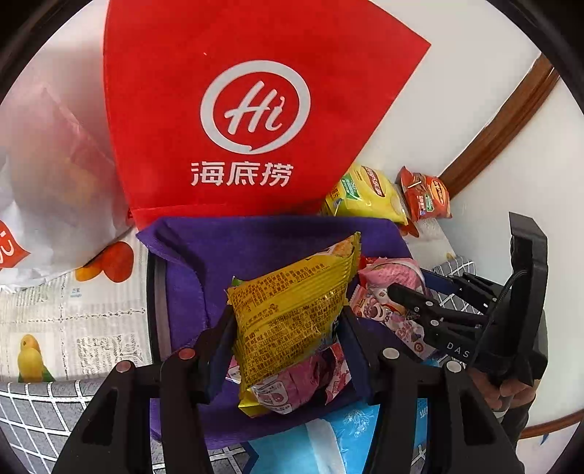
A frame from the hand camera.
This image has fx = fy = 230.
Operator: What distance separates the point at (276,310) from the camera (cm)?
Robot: The point at (276,310) sits about 9 centimetres away.
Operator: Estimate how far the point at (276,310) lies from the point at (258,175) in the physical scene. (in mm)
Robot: ~148 millimetres
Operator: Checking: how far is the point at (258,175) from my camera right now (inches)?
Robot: The depth is 8 inches.
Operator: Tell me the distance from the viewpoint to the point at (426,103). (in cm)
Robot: Looks like 27 centimetres.
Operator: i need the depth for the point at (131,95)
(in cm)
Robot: Roughly 9 centimetres from the viewpoint.
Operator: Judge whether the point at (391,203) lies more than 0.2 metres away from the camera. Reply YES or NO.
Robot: YES
